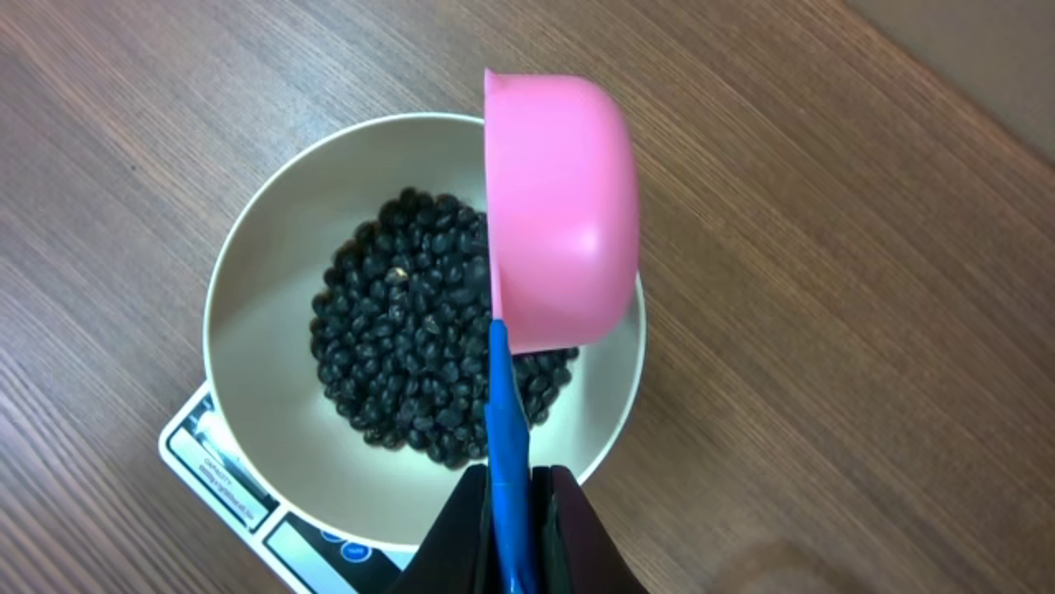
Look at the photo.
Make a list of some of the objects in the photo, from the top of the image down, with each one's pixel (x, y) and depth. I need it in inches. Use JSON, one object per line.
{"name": "black bean", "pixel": [445, 202], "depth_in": 10.3}
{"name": "white bowl", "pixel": [261, 372], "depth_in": 8.8}
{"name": "black bean", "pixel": [450, 418], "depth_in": 9.7}
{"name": "digital kitchen scale", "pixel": [196, 444], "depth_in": 10.9}

